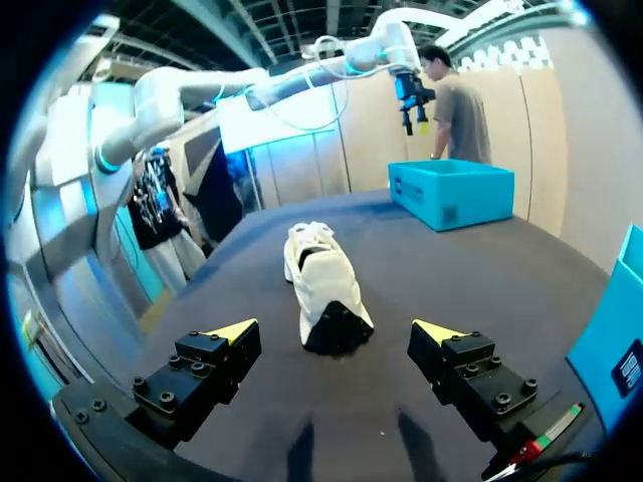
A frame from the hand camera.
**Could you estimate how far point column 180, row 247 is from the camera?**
approximately 115.3 cm

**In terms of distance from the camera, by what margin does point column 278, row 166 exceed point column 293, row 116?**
approximately 37.2 cm

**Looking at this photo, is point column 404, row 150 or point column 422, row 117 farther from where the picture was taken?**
point column 404, row 150

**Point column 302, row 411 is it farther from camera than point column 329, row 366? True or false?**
false

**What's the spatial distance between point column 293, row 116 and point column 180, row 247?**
approximately 141.2 cm

